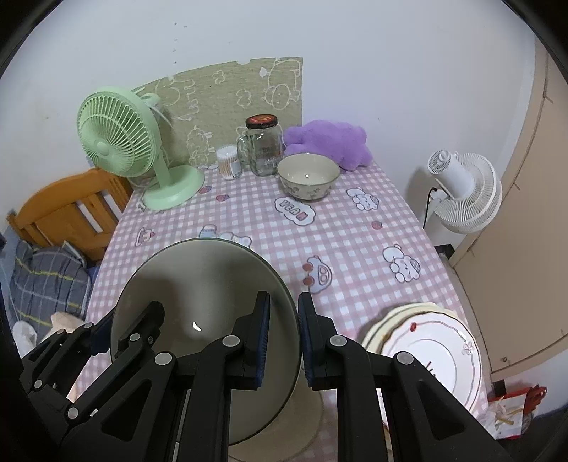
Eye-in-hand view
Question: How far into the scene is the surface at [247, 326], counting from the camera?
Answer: 8.9cm

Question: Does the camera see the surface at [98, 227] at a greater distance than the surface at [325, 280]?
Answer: Yes

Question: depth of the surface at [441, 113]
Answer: 48.2cm

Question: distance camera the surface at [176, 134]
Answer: 48.6cm

